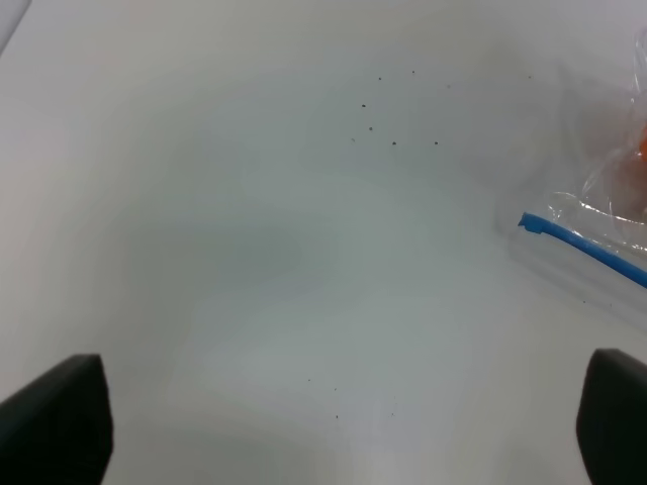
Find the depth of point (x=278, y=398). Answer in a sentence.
The camera is 31.8 centimetres from point (x=278, y=398).
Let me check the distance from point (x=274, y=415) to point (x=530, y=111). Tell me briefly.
24.6 centimetres
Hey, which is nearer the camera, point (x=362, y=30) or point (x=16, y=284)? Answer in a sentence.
It looks like point (x=16, y=284) is nearer.
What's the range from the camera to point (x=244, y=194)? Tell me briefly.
37.2 centimetres.
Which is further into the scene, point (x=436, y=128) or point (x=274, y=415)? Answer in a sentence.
The farther one is point (x=436, y=128).
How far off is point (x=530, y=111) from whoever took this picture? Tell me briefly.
39.5 centimetres from the camera.
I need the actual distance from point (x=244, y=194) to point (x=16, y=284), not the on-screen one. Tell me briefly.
About 13.6 centimetres, straight-line.
